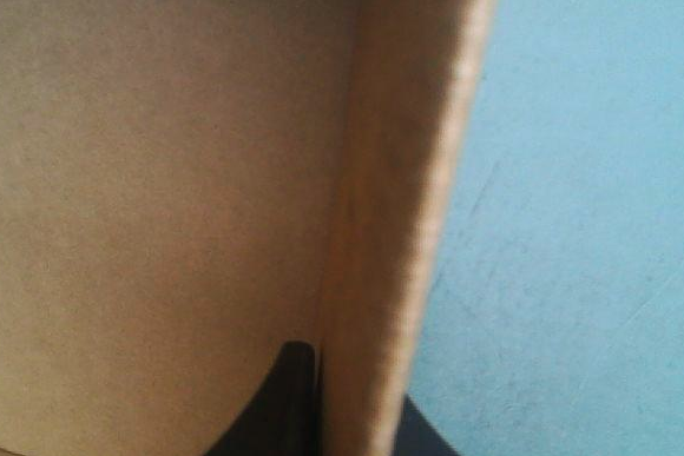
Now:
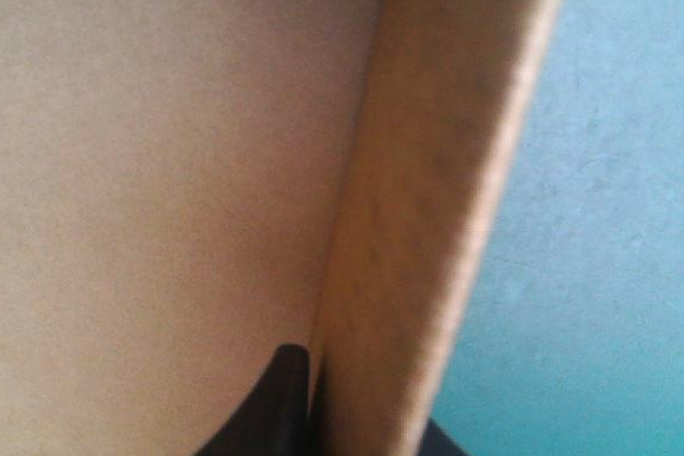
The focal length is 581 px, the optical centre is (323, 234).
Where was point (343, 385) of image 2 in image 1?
on the gripper
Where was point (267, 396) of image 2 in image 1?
on the gripper
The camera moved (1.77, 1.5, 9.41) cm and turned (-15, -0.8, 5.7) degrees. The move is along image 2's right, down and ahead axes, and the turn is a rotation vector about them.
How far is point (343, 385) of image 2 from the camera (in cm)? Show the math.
Match in image 1: it moves with the camera, so can't triangulate
Depth: about 9.1 cm
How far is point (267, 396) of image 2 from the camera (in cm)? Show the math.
Match in image 1: it moves with the camera, so can't triangulate
Depth: about 9.5 cm
